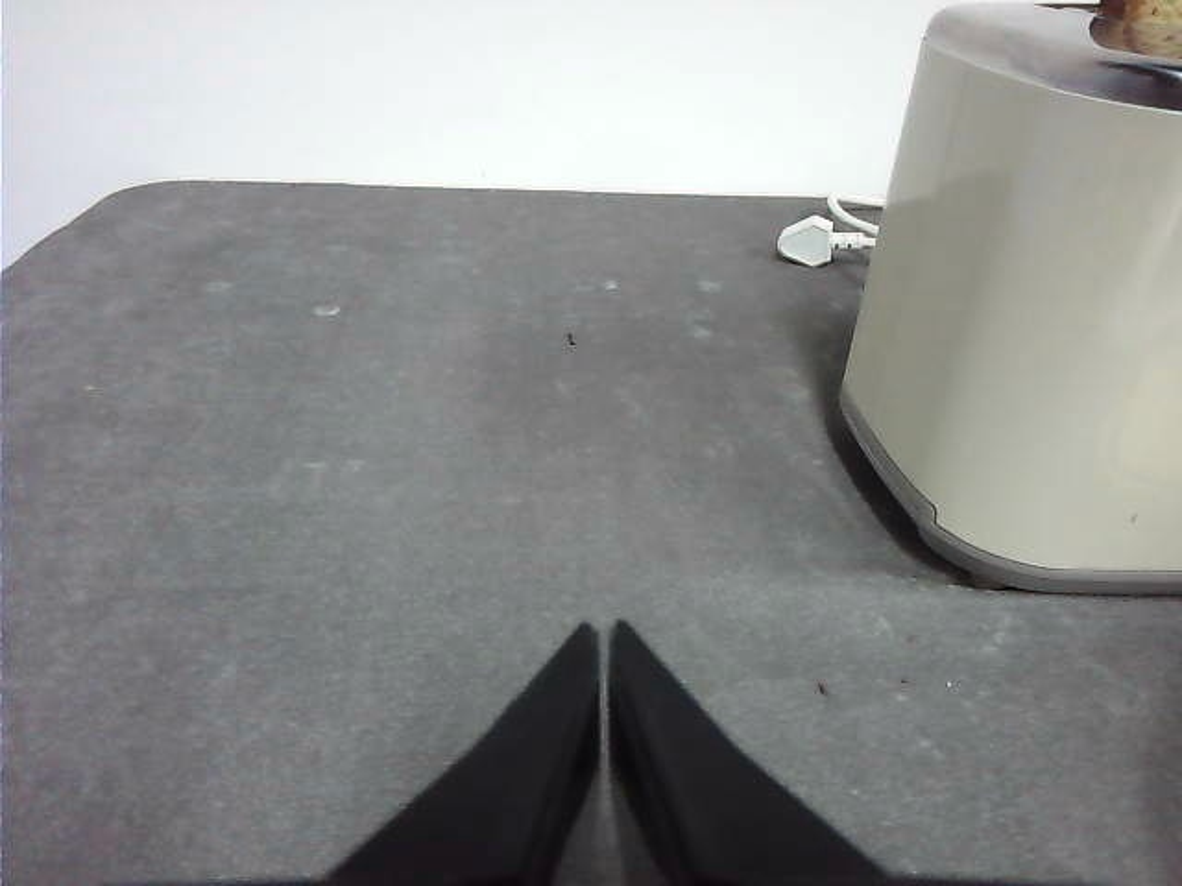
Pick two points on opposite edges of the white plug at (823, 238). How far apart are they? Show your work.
Real size ≈ 3.3 cm
Edges: (816, 216), (831, 260)
Apparent size = √((831 − 816)² + (260 − 216)²) = 46 px
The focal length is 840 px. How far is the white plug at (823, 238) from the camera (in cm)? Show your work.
Distance from the camera = focal length × real size / apparent size = 840 × 3.3 / 46 = 60.3 cm
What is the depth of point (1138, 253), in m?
0.232
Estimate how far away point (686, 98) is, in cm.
68.9
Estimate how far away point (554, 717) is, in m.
0.092
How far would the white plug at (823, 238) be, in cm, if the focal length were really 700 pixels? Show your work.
Distance from the camera = focal length × real size / apparent size = 700 × 3.3 / 46 = 50.2 cm
